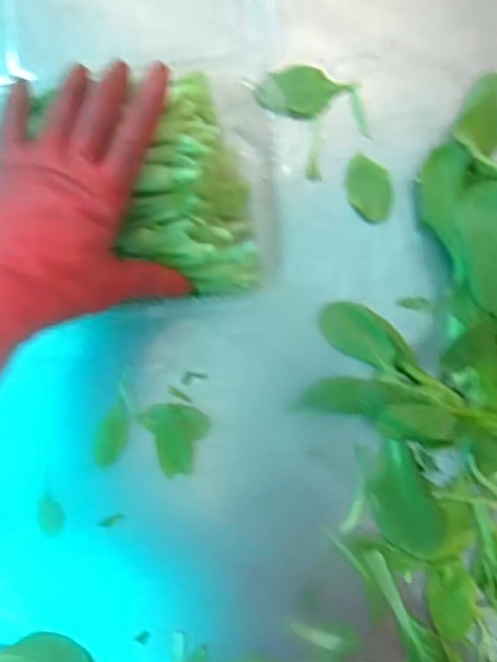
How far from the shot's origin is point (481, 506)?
47.6 cm

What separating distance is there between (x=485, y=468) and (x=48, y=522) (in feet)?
1.040

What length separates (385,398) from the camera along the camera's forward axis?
0.466 metres

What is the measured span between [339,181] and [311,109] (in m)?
0.056

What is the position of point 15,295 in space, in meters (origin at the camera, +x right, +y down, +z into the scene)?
(-0.111, -0.017, 0.325)

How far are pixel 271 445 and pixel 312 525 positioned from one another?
0.063m

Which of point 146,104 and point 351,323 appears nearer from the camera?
point 146,104

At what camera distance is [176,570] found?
0.487 metres

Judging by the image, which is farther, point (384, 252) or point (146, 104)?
point (384, 252)

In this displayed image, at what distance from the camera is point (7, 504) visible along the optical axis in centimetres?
49.1

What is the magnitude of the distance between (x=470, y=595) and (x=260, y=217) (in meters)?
0.307

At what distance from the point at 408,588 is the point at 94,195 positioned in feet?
1.109

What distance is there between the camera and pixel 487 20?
49.9 cm

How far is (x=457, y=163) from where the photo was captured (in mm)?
467

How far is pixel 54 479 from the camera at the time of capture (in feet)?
1.611

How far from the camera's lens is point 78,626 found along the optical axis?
1.593 feet

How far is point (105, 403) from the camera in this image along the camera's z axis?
0.491 meters

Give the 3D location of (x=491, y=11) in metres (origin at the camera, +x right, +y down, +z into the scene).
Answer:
(0.173, -0.227, 0.498)

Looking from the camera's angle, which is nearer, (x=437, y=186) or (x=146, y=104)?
(x=146, y=104)

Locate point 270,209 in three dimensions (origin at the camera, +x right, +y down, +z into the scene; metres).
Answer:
(0.016, -0.087, 0.495)

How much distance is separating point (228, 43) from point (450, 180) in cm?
18.6
